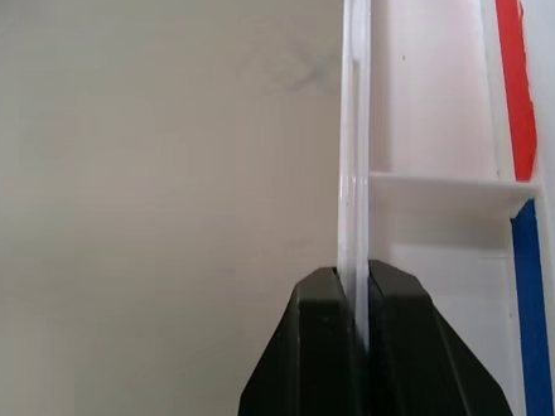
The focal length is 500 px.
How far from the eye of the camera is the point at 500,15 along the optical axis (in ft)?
0.43

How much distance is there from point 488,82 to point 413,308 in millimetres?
77

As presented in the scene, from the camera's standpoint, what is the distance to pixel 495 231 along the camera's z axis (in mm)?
110

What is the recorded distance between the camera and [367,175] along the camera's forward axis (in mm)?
99

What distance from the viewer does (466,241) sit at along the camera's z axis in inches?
4.35

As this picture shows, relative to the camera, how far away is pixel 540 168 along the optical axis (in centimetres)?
11.2

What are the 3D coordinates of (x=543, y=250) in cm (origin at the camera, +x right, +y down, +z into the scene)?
(5.9, 0.9, 10.6)

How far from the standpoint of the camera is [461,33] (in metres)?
0.13

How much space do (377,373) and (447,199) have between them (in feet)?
0.18

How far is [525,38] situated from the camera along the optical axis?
0.418ft

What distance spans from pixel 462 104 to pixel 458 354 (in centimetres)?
7.6

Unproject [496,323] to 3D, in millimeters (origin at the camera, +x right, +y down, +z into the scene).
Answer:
(47, 25, 103)

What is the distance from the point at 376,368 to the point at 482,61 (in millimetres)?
93

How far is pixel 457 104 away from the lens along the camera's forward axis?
0.12m

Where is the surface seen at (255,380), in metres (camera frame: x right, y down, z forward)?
(-0.003, 0.023, 0.067)

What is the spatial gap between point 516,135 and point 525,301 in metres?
0.04

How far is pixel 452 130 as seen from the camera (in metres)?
0.12
